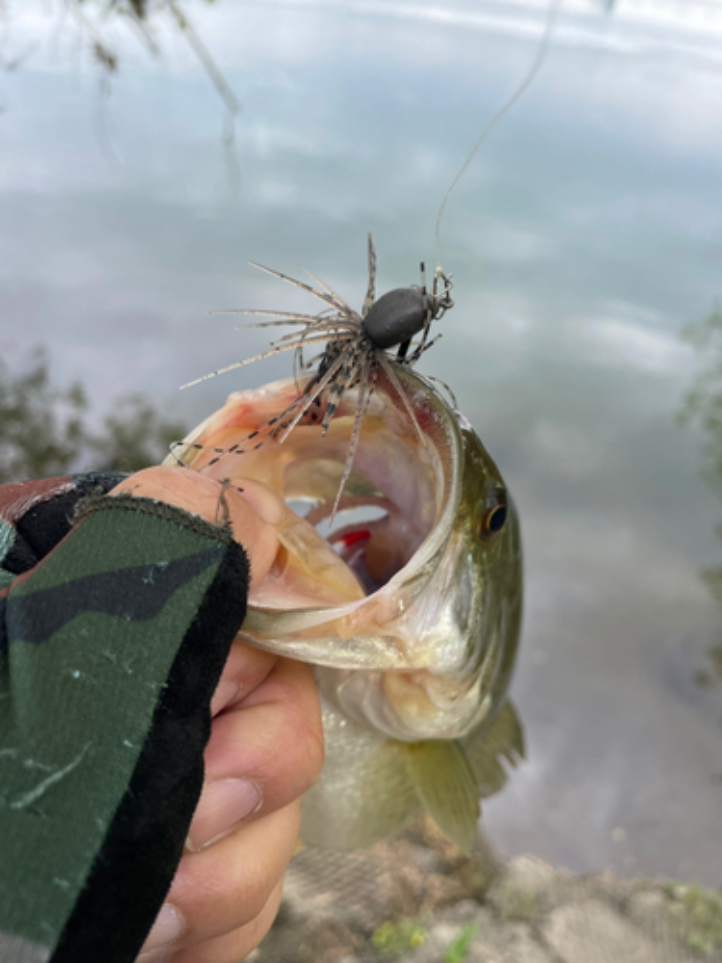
From the camera's viewpoint, the farther of the point at (361, 748) and the point at (60, 721) is the point at (361, 748).
Along the camera's viewing axis, the fishing lure at (345, 351) is 148 mm out.
The estimated depth of the point at (189, 680) from the camera is 126 mm.
Measured point to point, the fishing lure at (345, 351) and the point at (453, 569) are 58 mm apart.
